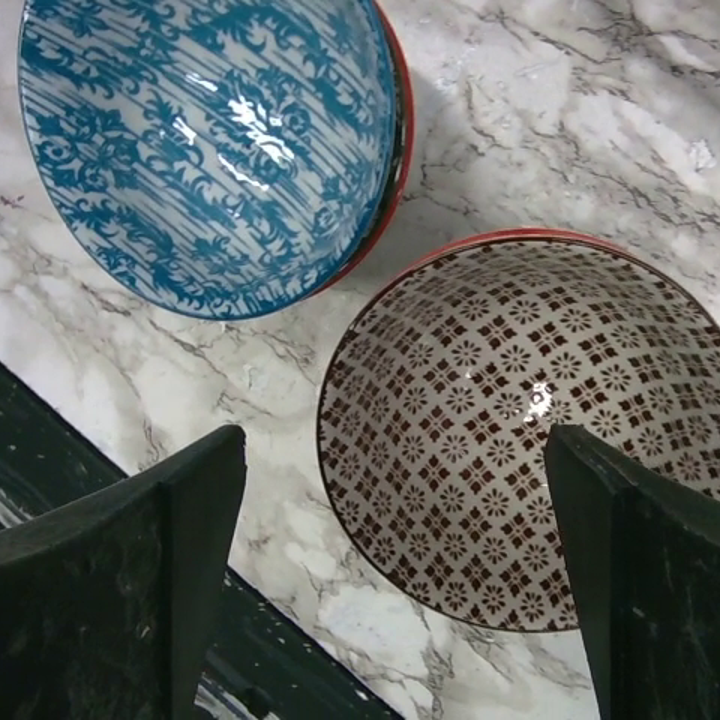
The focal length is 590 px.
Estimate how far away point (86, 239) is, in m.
0.185
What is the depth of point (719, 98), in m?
0.211
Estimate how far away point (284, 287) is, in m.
0.179
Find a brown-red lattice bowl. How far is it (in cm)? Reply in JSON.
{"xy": [512, 333], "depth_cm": 19.7}
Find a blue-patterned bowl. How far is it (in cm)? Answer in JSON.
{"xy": [212, 135], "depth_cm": 21.1}
